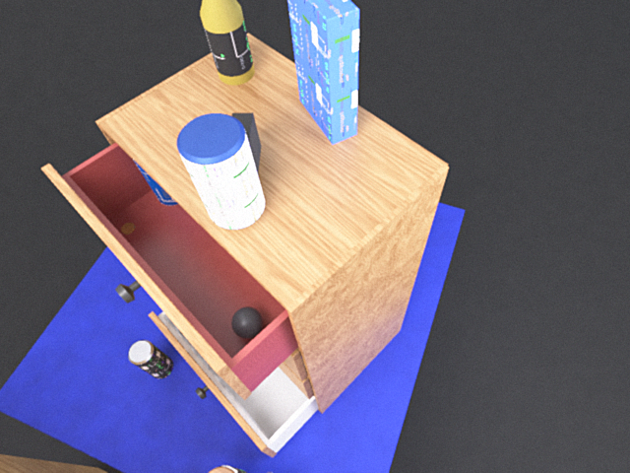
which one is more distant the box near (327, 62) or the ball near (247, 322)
ball
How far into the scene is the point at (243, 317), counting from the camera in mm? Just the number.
571
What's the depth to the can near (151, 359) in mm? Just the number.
942
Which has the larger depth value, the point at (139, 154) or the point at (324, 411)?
point at (324, 411)
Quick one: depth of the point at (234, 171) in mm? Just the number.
433
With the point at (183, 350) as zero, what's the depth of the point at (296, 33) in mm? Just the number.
-406
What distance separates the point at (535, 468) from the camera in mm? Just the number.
1453
